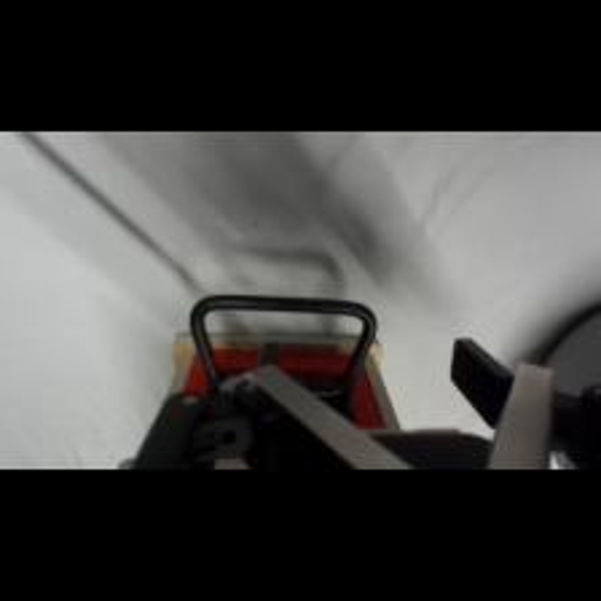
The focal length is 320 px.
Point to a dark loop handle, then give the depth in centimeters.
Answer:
(283, 304), 17.2 centimeters

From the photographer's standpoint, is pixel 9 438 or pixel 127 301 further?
pixel 9 438

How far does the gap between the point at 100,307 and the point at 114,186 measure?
0.08m

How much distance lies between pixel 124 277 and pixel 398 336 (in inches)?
7.73

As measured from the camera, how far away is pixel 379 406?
201mm

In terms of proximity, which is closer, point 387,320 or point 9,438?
point 387,320

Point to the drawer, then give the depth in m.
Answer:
(288, 360), 0.225 m

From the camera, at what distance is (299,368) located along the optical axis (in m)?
0.22

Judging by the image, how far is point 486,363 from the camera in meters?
0.12

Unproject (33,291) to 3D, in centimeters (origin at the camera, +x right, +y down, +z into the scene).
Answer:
(-17.4, -0.9, 21.1)

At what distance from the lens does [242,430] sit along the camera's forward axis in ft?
0.33

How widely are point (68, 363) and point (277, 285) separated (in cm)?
16.8

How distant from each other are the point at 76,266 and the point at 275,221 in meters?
0.13

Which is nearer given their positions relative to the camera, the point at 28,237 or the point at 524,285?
the point at 28,237

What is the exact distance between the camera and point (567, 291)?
0.771 feet

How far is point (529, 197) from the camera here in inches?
7.85

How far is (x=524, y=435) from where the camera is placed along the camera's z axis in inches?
3.09

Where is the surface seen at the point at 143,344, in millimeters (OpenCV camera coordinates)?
(-115, 29, 237)

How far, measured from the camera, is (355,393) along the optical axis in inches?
8.24
